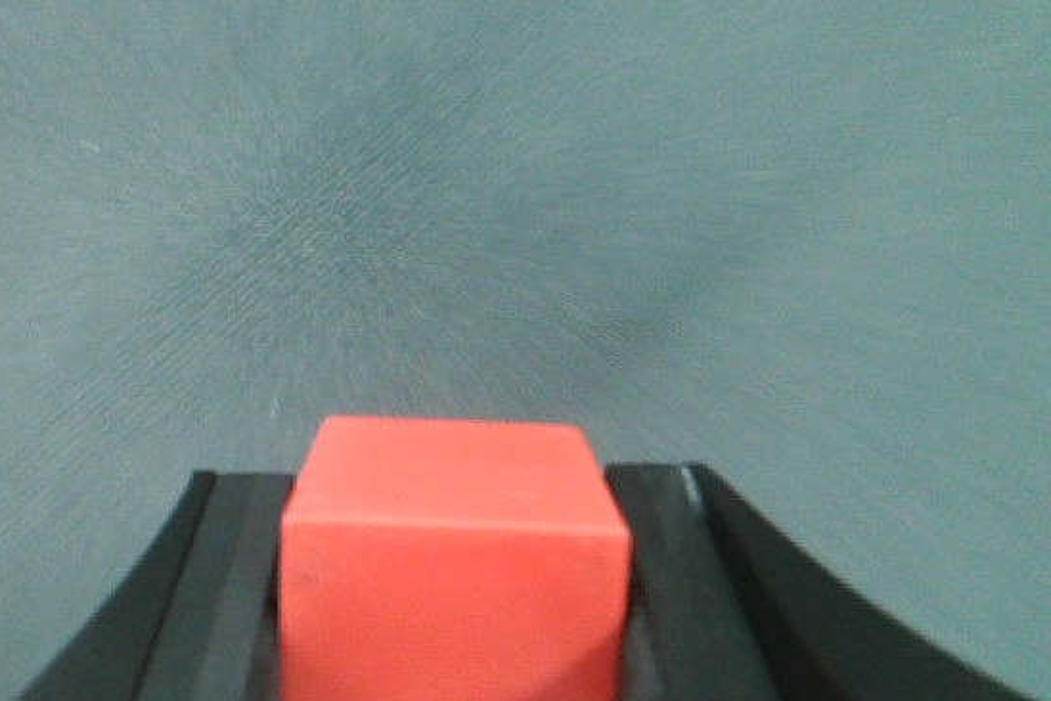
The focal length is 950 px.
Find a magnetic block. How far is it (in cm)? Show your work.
Pixel: (458, 550)
Edges: (280, 591), (626, 591)
Size in the image = 626 − 280 = 346 px
Actual size ≈ 3.4 cm
Depth = focal length × actual size / size in the image = 950 × 3.4 / 346 = 9.3 cm
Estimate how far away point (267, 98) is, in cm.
25.5
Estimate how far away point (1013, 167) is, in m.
0.24
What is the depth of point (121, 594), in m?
0.09
